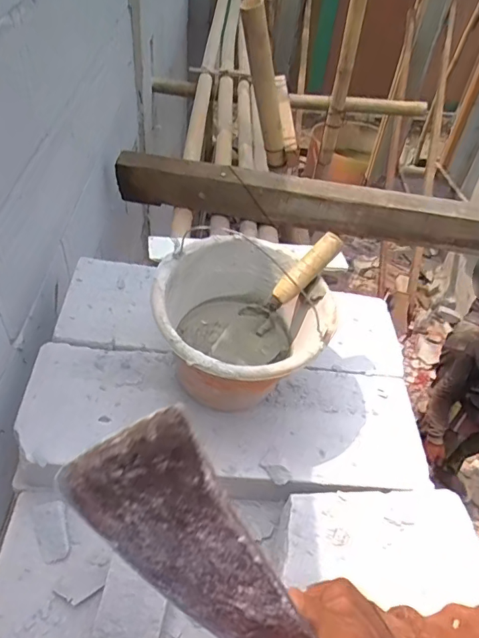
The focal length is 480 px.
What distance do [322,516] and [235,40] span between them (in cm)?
224.2

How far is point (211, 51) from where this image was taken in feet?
7.360

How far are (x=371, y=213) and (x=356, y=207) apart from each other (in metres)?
0.041

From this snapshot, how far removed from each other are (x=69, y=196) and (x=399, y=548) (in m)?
0.874

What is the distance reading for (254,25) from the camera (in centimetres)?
113.7

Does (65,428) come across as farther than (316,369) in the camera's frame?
No

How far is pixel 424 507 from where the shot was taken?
2.177ft

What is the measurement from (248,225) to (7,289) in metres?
0.728

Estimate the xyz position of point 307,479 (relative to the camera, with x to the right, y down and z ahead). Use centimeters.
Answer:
(9.4, 22.3, 67.1)

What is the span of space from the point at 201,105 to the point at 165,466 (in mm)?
1901

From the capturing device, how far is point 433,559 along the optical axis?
2.004 feet

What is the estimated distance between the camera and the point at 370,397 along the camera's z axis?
0.782 meters

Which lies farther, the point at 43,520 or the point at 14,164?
the point at 14,164

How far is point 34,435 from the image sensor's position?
641 mm

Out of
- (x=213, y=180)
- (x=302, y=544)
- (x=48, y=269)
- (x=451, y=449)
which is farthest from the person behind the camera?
(x=451, y=449)

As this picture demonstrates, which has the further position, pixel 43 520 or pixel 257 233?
pixel 257 233

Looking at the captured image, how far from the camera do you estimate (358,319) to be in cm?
90.5

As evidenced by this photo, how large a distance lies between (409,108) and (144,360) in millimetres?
2087

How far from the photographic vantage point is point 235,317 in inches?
30.31

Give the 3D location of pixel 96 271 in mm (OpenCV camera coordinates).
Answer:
(-259, -87, 877)

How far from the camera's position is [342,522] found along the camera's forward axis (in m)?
0.630

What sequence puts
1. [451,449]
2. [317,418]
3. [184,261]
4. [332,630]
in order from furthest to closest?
[451,449] → [317,418] → [184,261] → [332,630]

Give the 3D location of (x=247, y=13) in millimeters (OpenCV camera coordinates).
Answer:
(19, -707, 1117)
